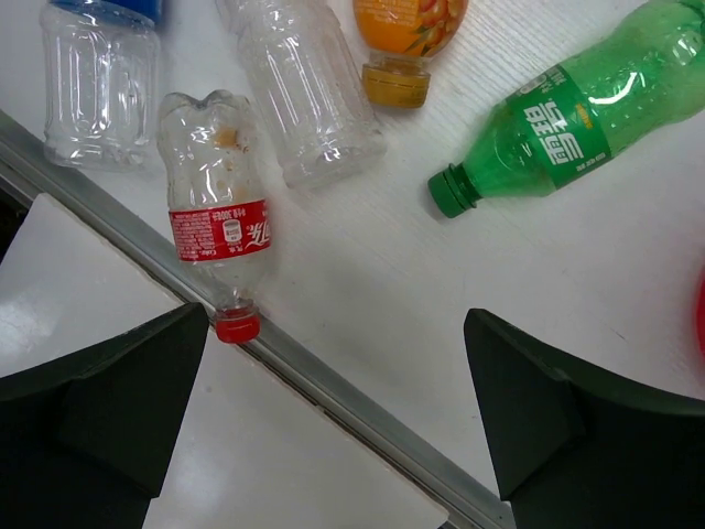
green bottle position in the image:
x=573, y=116
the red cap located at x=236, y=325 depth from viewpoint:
11.7in.
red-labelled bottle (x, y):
x=215, y=209
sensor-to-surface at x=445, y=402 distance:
12.9in.
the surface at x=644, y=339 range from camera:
11.6in.
